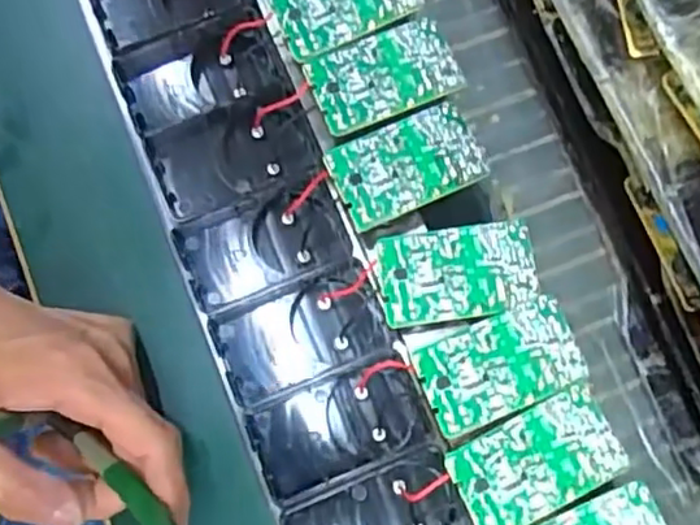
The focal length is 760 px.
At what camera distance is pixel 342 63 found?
0.333 m

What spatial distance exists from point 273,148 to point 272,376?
0.346ft

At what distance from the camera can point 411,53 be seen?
335mm

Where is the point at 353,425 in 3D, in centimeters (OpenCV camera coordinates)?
(0.2, 7.1, 33.2)

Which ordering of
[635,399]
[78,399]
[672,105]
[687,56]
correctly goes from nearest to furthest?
[687,56]
[672,105]
[78,399]
[635,399]

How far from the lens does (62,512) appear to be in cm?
32.3

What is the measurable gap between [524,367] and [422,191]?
83 mm

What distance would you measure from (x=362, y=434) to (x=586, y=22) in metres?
0.190

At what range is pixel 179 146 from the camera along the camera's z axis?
343mm

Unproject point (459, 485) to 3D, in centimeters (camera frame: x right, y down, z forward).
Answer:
(4.2, 8.6, 29.5)

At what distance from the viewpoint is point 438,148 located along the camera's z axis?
12.79 inches

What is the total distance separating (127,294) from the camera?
1.307 ft

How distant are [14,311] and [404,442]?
7.43 inches

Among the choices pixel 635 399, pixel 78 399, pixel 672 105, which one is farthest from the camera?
pixel 635 399

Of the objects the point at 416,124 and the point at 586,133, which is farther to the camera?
the point at 586,133

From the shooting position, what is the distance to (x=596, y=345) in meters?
0.383

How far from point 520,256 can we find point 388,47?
0.355 feet

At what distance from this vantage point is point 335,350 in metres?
0.339

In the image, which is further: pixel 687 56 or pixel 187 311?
pixel 187 311

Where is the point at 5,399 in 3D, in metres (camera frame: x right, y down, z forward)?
(-0.144, 0.057, 0.319)

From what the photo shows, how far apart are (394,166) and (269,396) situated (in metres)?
0.113

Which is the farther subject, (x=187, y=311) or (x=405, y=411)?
(x=187, y=311)

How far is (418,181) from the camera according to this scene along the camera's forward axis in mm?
321
